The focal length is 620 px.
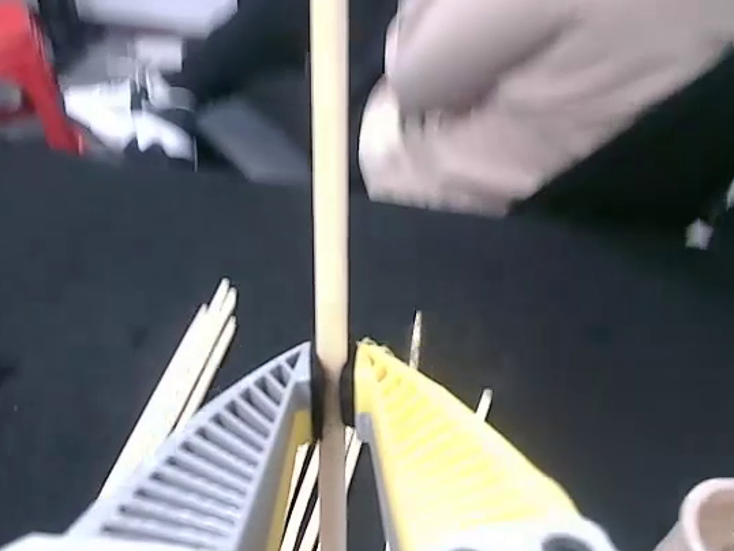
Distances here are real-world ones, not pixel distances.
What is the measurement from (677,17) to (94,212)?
1.368 ft

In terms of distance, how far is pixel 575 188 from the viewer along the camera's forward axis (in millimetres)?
470

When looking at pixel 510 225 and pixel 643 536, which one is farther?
pixel 510 225

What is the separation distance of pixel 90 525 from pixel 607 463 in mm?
309

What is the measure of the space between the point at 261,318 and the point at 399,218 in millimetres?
128

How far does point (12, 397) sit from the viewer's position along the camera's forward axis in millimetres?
337

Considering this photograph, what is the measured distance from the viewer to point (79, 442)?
12.72 inches

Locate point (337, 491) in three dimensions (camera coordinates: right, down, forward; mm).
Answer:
(-6, 48, 139)

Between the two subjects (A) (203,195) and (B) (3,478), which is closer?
(B) (3,478)

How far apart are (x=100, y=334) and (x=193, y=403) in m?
0.074

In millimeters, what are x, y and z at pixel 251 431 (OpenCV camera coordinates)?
(-19, 26, 103)

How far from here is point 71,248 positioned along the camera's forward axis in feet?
1.339

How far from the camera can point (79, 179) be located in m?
0.452

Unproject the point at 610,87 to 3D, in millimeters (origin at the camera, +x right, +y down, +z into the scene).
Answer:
(179, -138, 456)

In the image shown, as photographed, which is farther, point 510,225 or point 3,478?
point 510,225

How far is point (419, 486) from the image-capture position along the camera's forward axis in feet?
0.300

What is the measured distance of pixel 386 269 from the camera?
16.19 inches

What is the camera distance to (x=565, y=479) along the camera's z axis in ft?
1.073

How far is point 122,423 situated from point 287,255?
0.476ft

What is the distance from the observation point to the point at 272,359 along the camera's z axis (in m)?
0.362

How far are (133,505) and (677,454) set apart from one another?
0.330 metres
